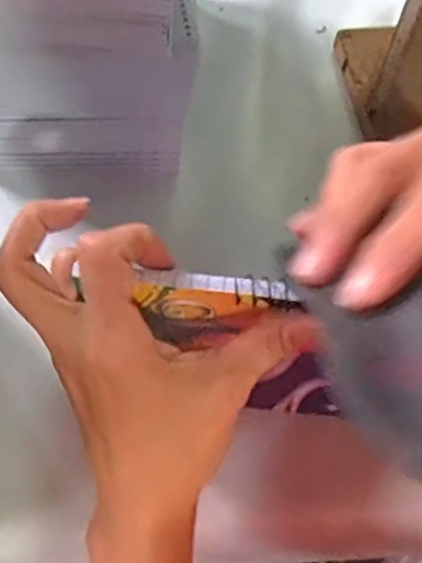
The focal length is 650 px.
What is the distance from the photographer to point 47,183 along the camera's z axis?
43.1 centimetres

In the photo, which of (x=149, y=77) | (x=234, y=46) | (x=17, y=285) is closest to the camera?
(x=17, y=285)

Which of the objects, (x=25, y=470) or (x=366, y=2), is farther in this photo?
(x=366, y=2)

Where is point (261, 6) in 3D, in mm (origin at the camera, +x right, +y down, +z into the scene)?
(42, -228, 520)

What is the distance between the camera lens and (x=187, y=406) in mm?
253

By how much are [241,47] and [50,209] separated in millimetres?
317

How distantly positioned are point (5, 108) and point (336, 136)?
242 mm

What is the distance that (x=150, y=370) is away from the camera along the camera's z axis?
245 millimetres

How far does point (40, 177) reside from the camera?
0.43 metres

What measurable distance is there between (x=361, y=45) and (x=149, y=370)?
35.1cm

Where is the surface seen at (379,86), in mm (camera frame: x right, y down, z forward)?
(114, -133, 438)

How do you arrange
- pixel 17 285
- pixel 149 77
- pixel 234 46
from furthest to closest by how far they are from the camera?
pixel 234 46 → pixel 149 77 → pixel 17 285

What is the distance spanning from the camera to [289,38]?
0.51 meters

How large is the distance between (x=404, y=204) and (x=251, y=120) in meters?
0.31

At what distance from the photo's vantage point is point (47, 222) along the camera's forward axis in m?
0.25

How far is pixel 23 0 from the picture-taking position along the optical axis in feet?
1.02

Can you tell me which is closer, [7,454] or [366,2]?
[7,454]

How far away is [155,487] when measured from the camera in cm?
25.4

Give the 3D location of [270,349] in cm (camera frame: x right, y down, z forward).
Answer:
(2.2, 2.5, 25.7)

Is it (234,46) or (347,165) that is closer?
(347,165)

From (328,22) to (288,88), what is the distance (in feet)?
0.25

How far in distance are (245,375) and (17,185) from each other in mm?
245

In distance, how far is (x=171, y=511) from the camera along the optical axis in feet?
0.85
